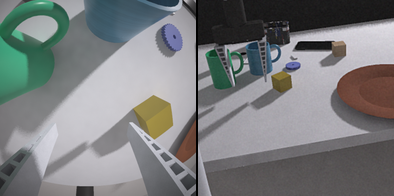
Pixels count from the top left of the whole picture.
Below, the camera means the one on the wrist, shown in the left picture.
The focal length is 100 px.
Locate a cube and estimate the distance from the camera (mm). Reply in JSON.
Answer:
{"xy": [154, 116], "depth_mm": 96}

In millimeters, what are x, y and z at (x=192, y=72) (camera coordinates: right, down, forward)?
(190, -51, 124)

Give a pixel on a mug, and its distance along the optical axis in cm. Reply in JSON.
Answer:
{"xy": [8, 58], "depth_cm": 3.4}

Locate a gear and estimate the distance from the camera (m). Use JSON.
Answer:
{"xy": [169, 38], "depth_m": 0.098}

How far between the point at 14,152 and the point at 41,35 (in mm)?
269

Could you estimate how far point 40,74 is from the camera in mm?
80

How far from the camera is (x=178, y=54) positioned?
0.374 ft

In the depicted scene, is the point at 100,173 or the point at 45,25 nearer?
the point at 45,25

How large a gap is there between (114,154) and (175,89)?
16.2cm

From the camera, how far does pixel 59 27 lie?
0.199ft

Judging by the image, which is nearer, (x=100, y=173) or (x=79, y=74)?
(x=79, y=74)

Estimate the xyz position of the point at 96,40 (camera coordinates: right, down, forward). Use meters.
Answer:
(-0.001, -0.070, 0.104)

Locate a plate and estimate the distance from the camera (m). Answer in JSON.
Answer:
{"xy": [195, 130], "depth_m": 0.172}

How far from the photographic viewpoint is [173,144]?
175mm

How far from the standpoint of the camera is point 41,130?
0.135 meters

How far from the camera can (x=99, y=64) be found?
0.113 m

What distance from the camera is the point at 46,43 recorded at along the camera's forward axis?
0.076m

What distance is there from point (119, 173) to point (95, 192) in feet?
8.001

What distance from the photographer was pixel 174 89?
0.131m

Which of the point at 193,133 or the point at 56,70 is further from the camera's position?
the point at 193,133

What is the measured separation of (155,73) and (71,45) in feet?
0.396
